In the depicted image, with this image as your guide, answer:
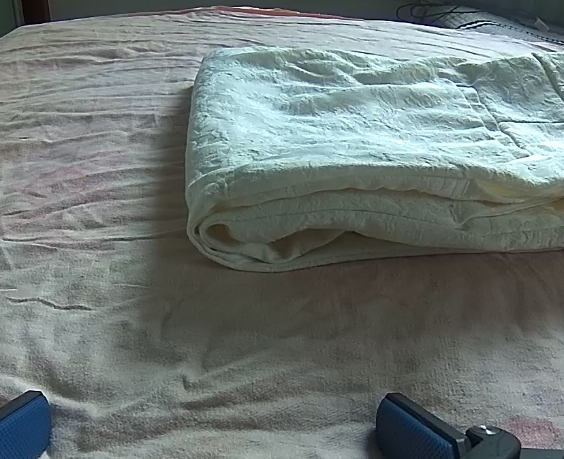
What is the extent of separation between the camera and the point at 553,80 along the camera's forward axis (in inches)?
12.97

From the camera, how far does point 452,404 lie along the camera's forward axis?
151mm

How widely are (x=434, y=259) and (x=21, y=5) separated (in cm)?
149.5

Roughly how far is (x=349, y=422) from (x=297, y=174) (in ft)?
0.289

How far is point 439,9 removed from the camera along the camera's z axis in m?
1.297

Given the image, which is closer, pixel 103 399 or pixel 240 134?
pixel 103 399

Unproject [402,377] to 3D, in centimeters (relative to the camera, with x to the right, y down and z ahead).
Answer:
(4.1, 4.8, 16.1)

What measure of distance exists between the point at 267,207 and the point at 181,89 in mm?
232

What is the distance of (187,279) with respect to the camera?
0.633ft

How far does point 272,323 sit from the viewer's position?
0.582ft

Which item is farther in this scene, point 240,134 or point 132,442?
point 240,134

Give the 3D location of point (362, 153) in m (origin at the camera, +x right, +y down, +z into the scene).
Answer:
(0.032, -0.030, 0.198)

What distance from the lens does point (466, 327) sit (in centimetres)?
18.0

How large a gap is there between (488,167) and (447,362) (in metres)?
0.080

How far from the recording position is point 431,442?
0.106 meters

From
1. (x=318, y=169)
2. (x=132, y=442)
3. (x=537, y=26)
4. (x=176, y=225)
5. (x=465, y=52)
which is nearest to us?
(x=132, y=442)

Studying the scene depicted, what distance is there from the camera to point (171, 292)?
0.612 ft

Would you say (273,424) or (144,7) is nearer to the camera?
(273,424)

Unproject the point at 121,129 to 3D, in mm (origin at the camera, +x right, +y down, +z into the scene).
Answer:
(-100, -65, 308)

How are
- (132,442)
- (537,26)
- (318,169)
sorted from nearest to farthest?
(132,442), (318,169), (537,26)

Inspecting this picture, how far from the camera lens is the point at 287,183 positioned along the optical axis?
0.184 metres

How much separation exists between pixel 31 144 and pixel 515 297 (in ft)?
0.917

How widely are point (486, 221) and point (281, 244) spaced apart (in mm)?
86
